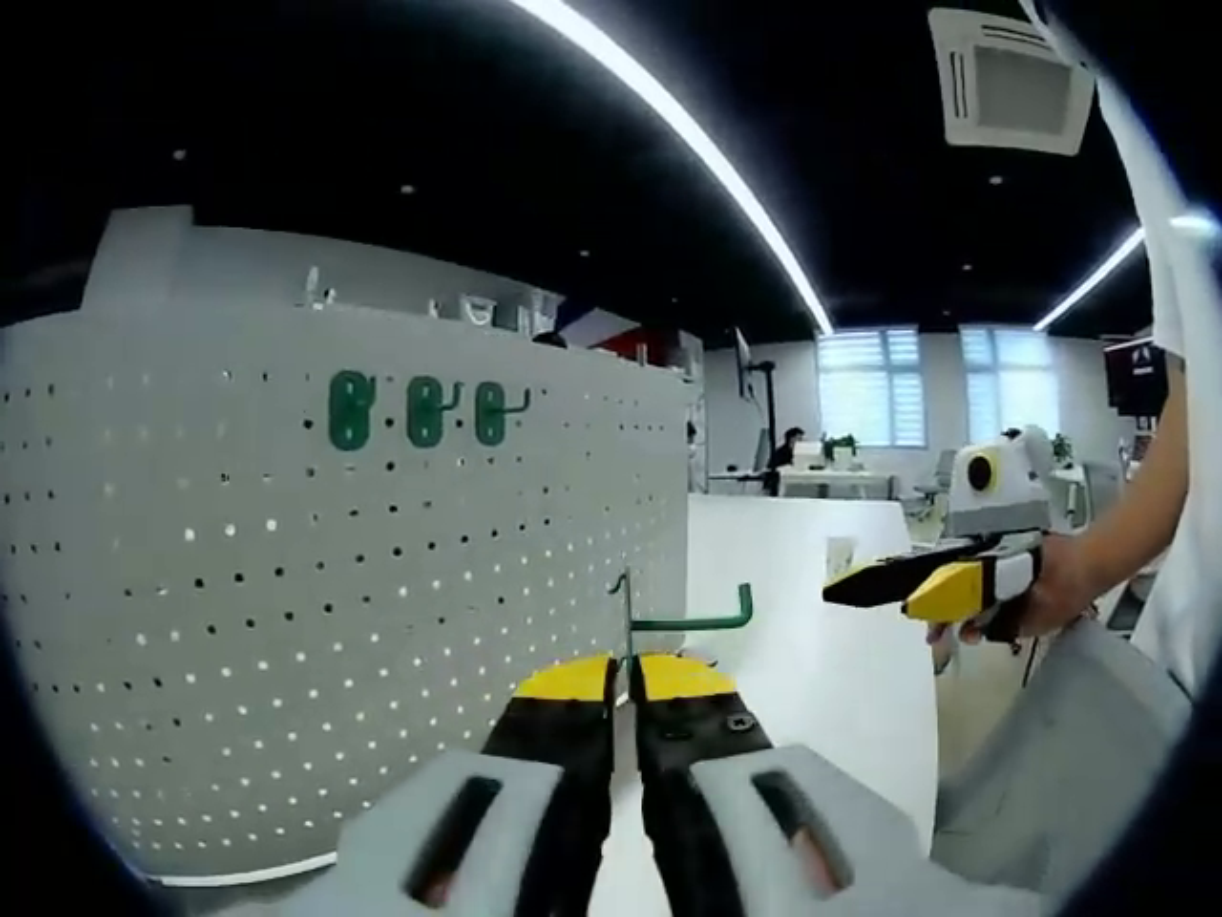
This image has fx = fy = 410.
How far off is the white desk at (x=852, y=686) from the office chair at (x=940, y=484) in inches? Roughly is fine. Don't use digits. Two hundred twenty inches.
